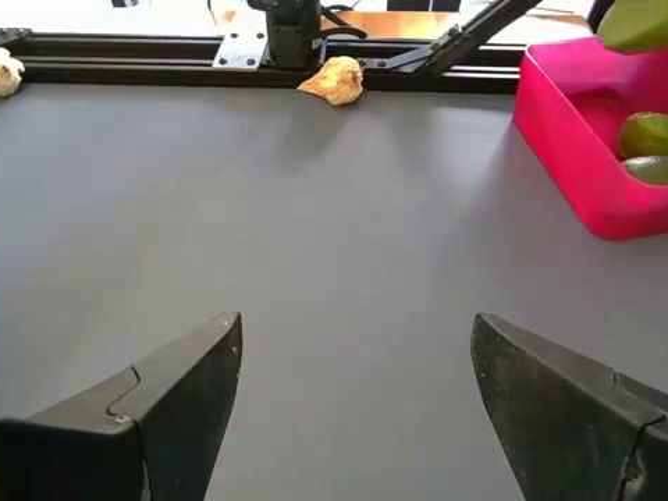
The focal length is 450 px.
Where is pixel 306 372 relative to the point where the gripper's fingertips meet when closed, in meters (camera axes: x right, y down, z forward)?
(-0.024, 0.058, 0.177)

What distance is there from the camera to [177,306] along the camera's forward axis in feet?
1.03

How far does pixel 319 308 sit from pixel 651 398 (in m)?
0.26

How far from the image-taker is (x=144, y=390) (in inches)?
2.55

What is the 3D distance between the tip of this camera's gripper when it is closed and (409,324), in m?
0.20

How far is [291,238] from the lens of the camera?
35.4cm

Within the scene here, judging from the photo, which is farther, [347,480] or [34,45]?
[34,45]

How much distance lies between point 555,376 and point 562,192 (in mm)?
353

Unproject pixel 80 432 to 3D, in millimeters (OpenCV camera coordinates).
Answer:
(-27, 19, 46)

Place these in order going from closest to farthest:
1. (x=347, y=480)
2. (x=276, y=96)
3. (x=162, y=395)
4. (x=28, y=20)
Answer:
(x=162, y=395) → (x=347, y=480) → (x=276, y=96) → (x=28, y=20)

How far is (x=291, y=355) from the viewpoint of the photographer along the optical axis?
29.3cm

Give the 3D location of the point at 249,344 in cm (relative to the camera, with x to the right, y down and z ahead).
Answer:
(-5.6, 6.3, 29.8)

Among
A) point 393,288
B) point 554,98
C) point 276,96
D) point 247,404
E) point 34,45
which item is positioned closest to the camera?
point 247,404

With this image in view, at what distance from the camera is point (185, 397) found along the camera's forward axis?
0.07 metres

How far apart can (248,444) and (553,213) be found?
0.29 metres

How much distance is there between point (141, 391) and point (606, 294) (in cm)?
34.1

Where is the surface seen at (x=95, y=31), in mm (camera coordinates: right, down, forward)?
(-288, -264, 531)

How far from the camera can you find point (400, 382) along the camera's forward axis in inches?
11.16

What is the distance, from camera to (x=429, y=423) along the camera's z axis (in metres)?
0.27

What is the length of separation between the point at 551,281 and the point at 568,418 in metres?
0.29

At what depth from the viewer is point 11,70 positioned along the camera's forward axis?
1.499 feet

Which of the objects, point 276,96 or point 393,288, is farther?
point 276,96

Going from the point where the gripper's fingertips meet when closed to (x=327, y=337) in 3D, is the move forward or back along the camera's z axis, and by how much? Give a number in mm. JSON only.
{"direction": "forward", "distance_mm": 192}

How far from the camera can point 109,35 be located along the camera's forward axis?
51.9 cm

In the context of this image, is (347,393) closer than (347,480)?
No

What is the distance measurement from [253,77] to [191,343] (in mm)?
439

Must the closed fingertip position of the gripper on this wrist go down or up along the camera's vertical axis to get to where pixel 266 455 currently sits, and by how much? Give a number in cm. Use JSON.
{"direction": "down", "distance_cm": 9.8}
